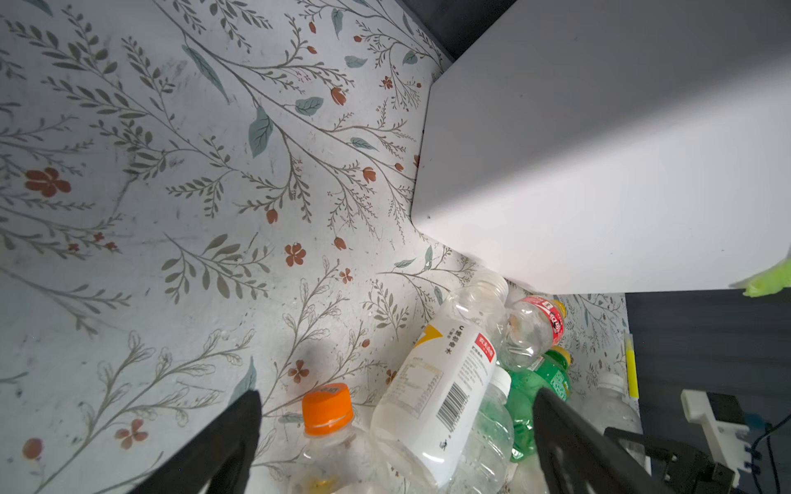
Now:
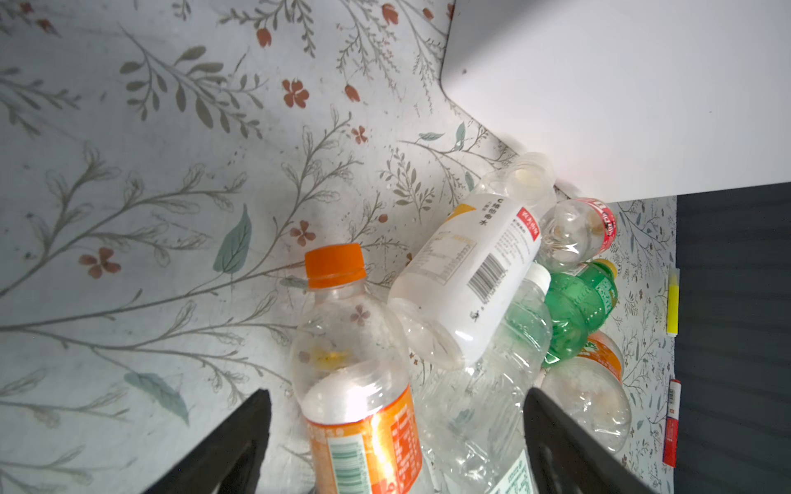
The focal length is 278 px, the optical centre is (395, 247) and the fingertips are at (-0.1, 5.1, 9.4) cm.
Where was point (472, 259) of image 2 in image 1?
[440, 390]
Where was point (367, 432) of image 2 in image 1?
out of view
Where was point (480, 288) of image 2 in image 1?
[447, 417]
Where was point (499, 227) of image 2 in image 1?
[461, 356]
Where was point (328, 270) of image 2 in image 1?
[320, 420]
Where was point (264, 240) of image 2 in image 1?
[266, 385]
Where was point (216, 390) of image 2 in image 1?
out of view
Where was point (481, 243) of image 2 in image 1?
[447, 373]
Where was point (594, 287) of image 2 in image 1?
[549, 382]
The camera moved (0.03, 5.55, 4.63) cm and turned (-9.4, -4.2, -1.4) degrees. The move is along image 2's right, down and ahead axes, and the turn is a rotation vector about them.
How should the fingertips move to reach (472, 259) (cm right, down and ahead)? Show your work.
Match in image 1: (440, 390)
Lens distortion: small, but non-square pixels can throw off triangulation
Depth ≈ 16.0 cm
Right of the camera = (x - centre x) × depth / focal length = (472 - 395) × 16.0 / 278 = 4.4 cm
Down from the camera = (y - centre y) × depth / focal length = (259 - 247) × 16.0 / 278 = 0.7 cm
From the fingertips = (right, down, depth) - fingertips = (4.4, 0.7, 16.0) - (-0.1, 5.1, 9.4) = (4.5, -4.4, 6.6) cm
Would closing now pinch that exact spot? no
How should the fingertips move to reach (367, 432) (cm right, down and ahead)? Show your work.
Match in image 1: out of view, so can't triangulate
Depth ≈ 12.4 cm
Right of the camera ≈ -1.3 cm
Down from the camera ≈ 7.7 cm
From the fingertips = (right, down, depth) - fingertips = (-1.3, 7.7, 12.4) - (-0.1, 5.1, 9.4) = (-1.2, 2.6, 3.0) cm
Would closing now pinch that exact spot? no
